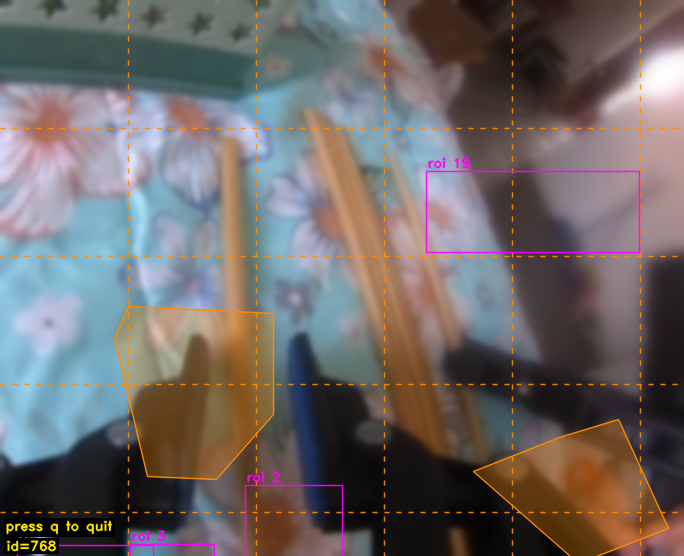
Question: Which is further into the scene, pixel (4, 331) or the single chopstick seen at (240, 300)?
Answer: single chopstick seen at (240, 300)

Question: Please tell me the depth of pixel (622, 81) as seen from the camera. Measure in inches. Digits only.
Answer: 143.1

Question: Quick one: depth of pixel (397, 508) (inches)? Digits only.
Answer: 2.6

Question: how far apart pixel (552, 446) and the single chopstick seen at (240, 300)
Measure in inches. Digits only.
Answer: 9.7

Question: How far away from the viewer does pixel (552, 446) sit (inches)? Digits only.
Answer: 10.7

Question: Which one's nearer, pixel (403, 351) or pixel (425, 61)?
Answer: pixel (403, 351)

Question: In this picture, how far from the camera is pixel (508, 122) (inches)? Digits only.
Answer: 99.7

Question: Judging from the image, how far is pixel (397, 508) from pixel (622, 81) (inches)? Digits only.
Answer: 196.3

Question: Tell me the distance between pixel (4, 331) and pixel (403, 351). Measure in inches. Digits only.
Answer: 6.0

